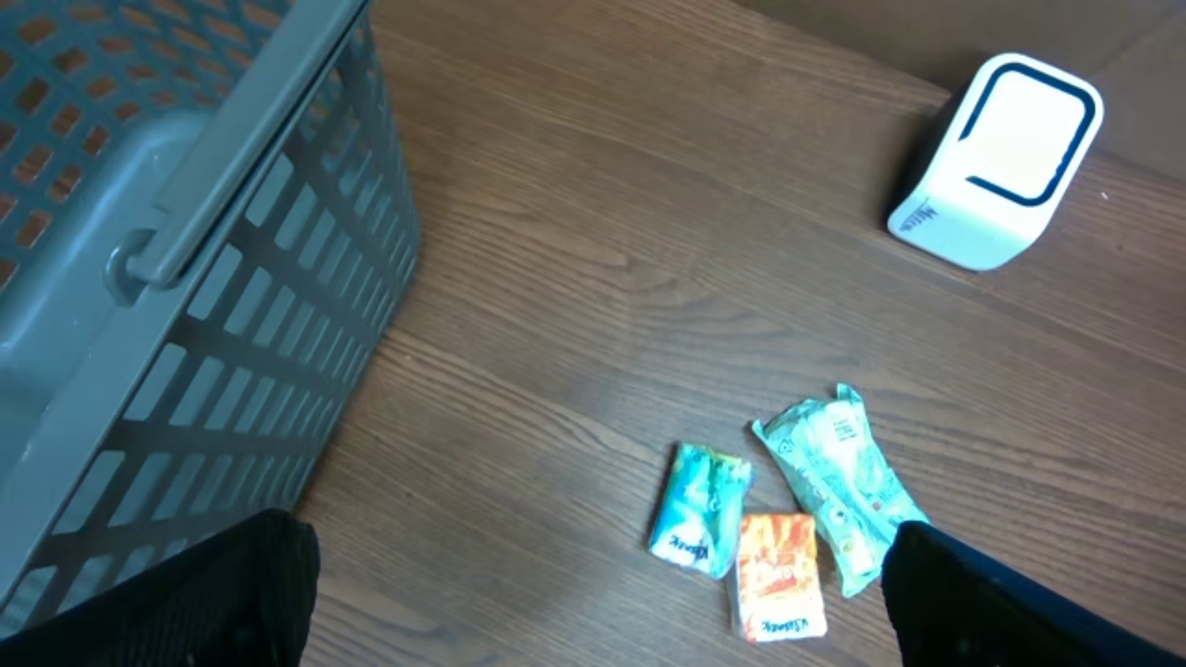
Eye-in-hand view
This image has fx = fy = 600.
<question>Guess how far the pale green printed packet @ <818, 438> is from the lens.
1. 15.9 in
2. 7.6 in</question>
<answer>1</answer>
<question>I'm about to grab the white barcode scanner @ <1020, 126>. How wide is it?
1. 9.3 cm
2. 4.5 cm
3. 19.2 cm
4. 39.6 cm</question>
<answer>1</answer>
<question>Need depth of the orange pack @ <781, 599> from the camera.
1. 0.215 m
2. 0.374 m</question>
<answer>2</answer>
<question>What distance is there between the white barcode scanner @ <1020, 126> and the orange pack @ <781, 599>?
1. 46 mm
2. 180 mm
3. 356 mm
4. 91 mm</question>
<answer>3</answer>
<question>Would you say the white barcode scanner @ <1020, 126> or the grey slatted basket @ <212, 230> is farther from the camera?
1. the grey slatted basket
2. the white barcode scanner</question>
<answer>2</answer>
